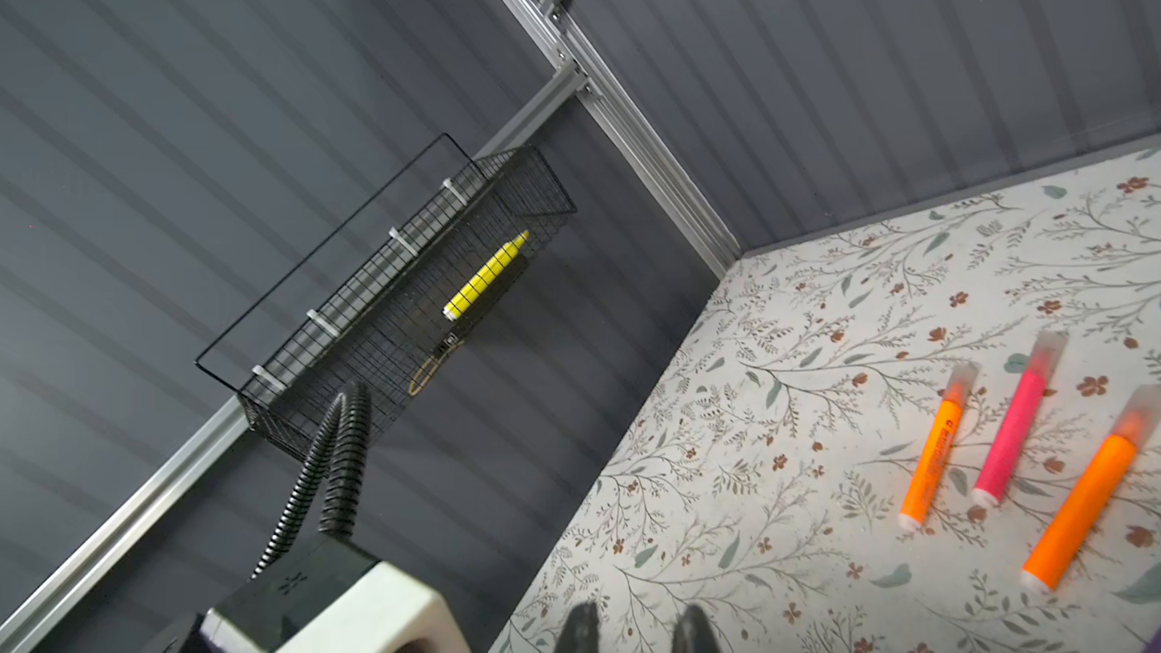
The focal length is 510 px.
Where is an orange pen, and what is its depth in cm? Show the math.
Pixel: (1075, 519)
Endpoints: (1031, 589), (1159, 385)
Size in the image = √((1159 − 1031)² + (589 − 385)²) = 241 px
True size ≈ 13.8 cm
Depth = focal length × true size ÷ size in the image = 510 × 13.8 ÷ 241 = 29.2 cm
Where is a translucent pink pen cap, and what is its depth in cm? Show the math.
Pixel: (1150, 400)
Endpoints: (1128, 439), (1158, 385)
Size in the image = √((1158 − 1128)² + (439 − 385)²) = 62 px
True size ≈ 3.8 cm
Depth = focal length × true size ÷ size in the image = 510 × 3.8 ÷ 62 = 31.3 cm
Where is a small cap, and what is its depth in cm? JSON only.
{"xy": [964, 372], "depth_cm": 39.0}
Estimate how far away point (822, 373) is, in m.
0.52
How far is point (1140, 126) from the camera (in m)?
0.45
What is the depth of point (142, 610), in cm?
49.1
